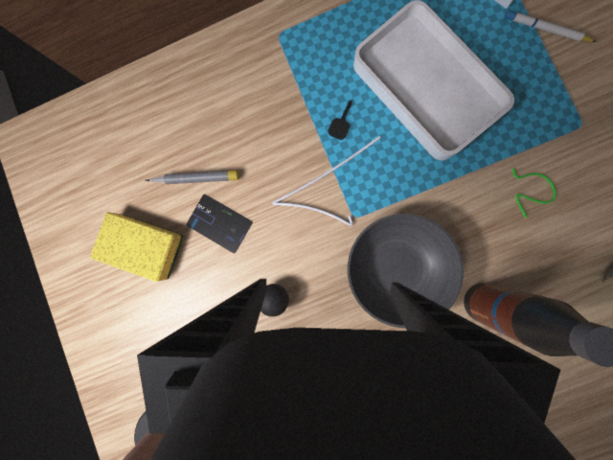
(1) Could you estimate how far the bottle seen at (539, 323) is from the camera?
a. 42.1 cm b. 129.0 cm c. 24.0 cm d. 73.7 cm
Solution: c
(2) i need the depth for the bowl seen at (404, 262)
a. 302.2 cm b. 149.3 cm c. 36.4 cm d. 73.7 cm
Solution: c
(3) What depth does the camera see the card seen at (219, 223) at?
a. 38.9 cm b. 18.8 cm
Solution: a
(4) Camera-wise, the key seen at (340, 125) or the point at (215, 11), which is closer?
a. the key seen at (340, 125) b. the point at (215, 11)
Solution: a
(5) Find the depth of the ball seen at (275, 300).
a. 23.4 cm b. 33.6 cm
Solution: b
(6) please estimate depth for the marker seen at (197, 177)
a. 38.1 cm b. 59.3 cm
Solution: a
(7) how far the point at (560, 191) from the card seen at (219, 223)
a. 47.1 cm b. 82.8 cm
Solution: a
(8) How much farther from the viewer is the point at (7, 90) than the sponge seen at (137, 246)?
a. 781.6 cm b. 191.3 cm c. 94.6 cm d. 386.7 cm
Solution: c
